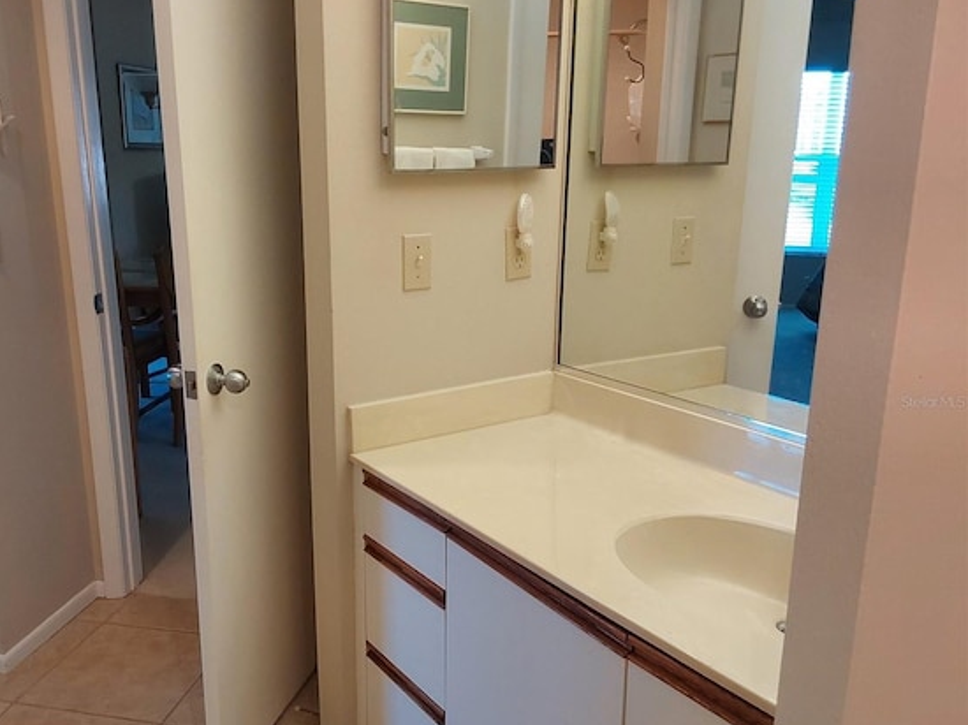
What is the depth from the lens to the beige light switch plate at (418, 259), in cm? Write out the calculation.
Edge pixels: (416, 234), (417, 291)
True span across the view ≈ 11.2 cm
Apparent span = √((417 − 416)² + (291 − 234)²) = 57 px
Focal length ≈ 850 px
Distance from the camera = focal length × true span / apparent span = 850 × 11.2 / 57 = 167.0 cm
